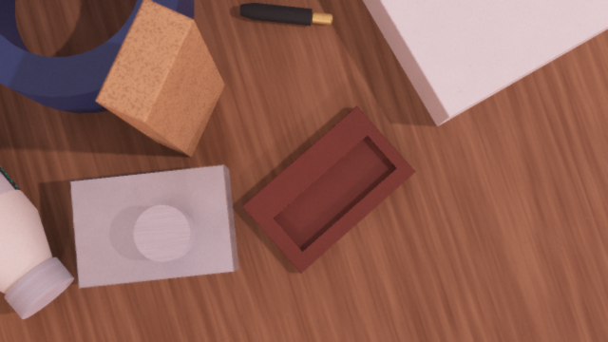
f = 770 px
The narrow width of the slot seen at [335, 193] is 0.02 metres.
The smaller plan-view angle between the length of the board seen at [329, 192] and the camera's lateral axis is 41 degrees.
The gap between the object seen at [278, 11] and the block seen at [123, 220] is 0.08 metres.
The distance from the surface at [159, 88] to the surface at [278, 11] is 0.14 metres.
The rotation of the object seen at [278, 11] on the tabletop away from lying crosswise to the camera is 6 degrees.
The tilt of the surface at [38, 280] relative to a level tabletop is 22 degrees.
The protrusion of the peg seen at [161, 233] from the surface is 0.02 metres.
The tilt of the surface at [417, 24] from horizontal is 0 degrees.
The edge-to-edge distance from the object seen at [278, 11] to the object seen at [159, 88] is 0.04 metres.
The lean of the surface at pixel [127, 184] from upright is 90 degrees.
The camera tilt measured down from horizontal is 85 degrees.
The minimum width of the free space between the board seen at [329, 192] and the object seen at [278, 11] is 0.05 metres.
